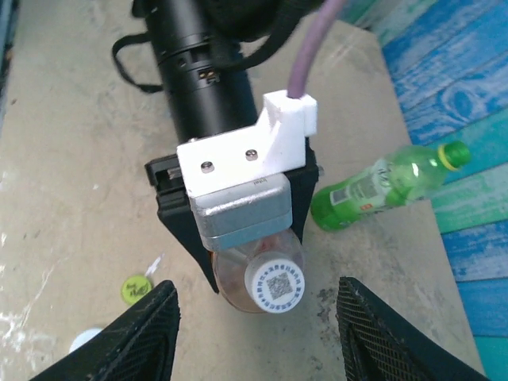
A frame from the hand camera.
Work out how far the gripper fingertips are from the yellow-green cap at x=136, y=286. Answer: Distance is 0.271 m.
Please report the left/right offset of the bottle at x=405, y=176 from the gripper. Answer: Probably 0.161 m right.
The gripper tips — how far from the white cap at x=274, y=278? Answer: 0.069 m.
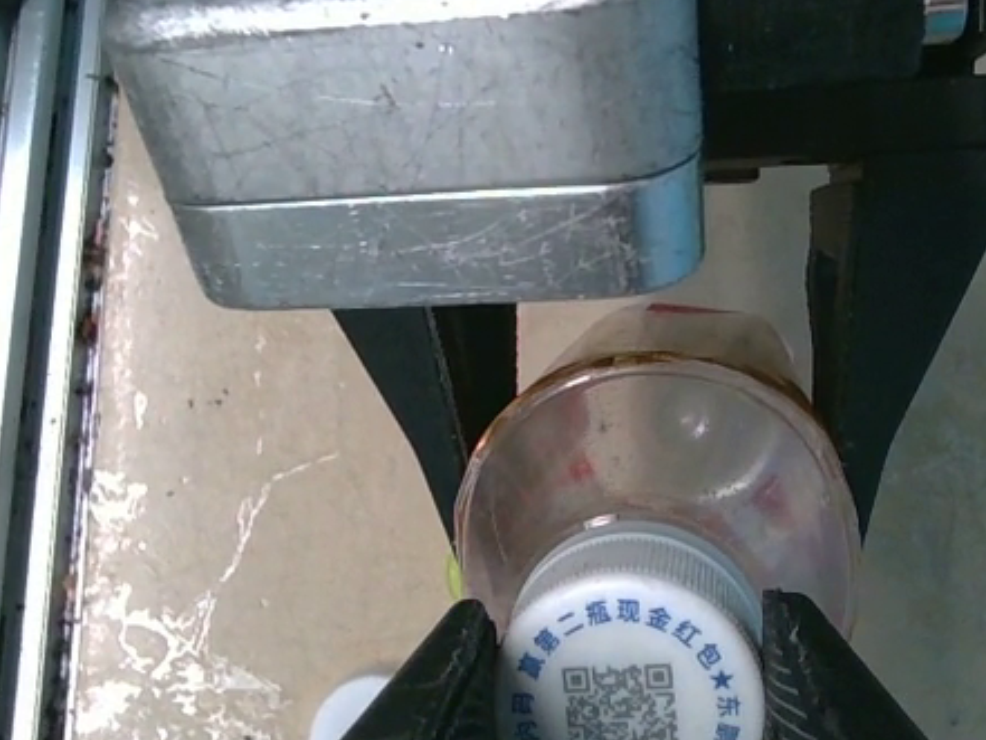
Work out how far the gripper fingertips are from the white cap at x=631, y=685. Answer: Distance is 0.010 m.
